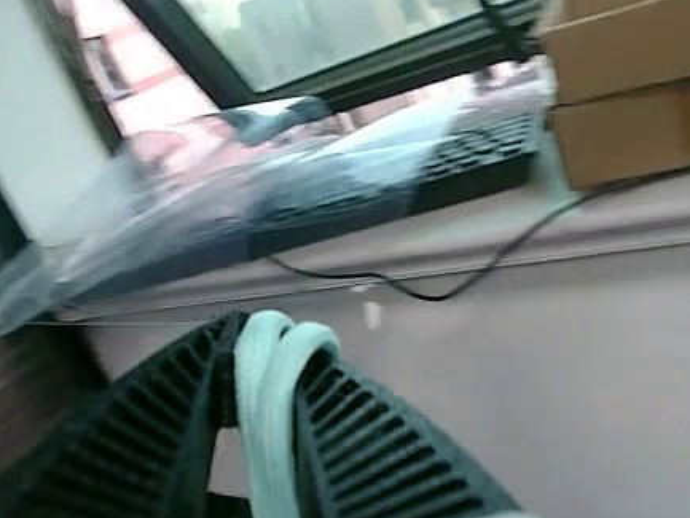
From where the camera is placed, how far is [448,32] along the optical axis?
0.815m

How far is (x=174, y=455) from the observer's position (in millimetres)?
93

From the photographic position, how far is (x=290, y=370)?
11.3cm

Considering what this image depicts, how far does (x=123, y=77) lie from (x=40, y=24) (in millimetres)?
121

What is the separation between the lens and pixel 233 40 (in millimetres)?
934

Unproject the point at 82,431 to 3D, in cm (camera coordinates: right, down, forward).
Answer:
(-3.4, 2.2, 9.3)

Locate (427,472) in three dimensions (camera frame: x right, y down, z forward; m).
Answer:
(0.010, 0.026, 0.092)

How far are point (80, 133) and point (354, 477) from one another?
0.910m

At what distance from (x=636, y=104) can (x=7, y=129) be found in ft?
2.284

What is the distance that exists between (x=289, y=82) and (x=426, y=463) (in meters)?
0.885

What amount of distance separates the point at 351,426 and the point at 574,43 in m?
0.399

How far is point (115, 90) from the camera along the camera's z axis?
0.943 metres

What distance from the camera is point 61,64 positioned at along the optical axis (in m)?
0.901

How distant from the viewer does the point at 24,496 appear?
3.30 inches

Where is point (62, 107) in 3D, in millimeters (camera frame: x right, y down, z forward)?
(-362, -194, 895)

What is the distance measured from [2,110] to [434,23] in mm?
524

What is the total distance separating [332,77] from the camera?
2.932 feet

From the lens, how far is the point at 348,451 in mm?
96
